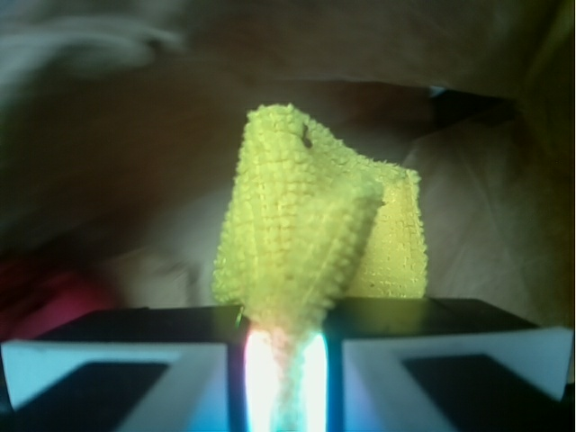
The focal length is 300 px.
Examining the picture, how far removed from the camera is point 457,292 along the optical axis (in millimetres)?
131

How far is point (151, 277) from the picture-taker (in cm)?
13.9

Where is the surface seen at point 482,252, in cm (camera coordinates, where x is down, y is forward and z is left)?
(1.5, 13.3, -9.7)

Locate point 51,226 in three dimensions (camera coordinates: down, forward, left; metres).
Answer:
(0.003, 0.123, 0.097)

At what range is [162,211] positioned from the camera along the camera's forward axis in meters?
0.142

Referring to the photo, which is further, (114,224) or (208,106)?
(114,224)

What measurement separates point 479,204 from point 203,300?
0.138m

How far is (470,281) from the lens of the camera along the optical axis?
131 mm

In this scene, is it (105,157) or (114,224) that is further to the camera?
(114,224)

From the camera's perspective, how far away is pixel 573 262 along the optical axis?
11.6cm

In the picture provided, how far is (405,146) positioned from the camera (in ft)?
0.478

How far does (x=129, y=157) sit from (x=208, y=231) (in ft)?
0.159

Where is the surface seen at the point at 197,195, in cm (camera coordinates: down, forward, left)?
(-1.2, 14.3, 3.7)

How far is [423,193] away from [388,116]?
0.136 ft

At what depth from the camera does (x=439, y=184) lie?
14.0cm

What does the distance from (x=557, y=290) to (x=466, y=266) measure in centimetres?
4.5

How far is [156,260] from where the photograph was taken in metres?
0.140

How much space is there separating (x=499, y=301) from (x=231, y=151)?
0.141 m

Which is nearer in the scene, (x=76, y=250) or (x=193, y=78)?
(x=193, y=78)

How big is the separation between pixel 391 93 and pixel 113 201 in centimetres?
13.8

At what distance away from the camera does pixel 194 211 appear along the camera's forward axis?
144 mm
